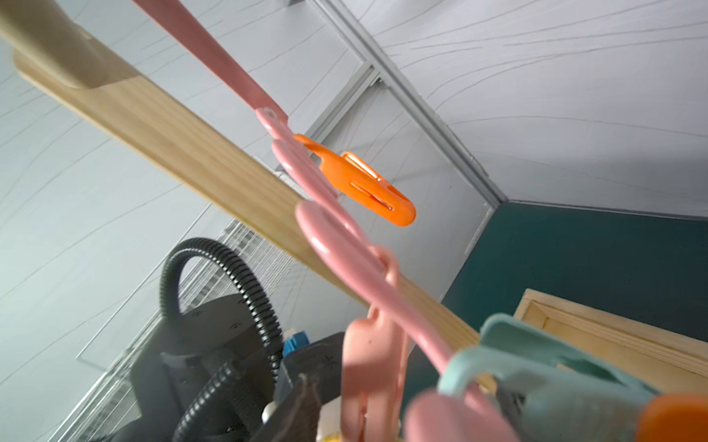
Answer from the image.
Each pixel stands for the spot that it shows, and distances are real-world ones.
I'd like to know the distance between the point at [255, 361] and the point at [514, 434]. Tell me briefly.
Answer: approx 5.2 inches
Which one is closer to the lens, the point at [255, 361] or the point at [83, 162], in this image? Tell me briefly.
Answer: That would be the point at [255, 361].
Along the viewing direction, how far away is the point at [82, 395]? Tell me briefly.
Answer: Depth: 22.0 inches.
